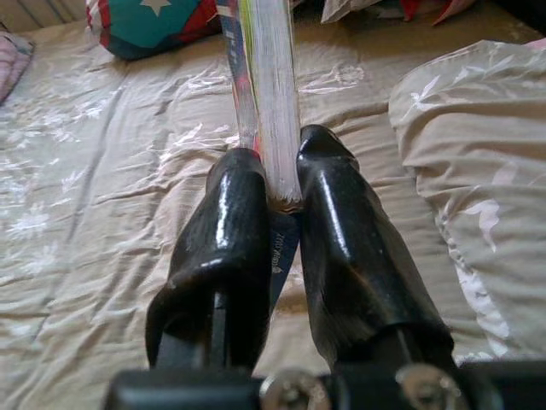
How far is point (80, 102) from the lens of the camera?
875mm

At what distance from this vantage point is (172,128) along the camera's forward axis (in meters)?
0.73

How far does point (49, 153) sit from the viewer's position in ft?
2.50

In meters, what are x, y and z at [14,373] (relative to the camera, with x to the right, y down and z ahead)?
(-0.334, 0.222, 0.446)

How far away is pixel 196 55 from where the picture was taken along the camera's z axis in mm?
901

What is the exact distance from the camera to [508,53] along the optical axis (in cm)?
47.1

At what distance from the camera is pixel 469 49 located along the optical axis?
0.50 metres

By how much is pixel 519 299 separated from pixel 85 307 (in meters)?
0.53

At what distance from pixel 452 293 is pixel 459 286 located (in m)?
0.01

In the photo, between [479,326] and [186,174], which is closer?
[479,326]

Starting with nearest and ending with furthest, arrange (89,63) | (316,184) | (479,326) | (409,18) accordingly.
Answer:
(316,184), (479,326), (409,18), (89,63)

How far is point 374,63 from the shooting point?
0.72 metres

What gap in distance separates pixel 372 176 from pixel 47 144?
72.4 cm

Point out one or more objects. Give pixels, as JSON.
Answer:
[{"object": "book", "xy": [266, 86]}]

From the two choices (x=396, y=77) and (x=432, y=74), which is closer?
(x=432, y=74)

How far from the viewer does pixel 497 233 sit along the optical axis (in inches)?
13.49

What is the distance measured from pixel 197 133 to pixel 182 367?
0.67 m

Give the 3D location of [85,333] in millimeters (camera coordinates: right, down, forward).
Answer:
(-250, 176, 461)
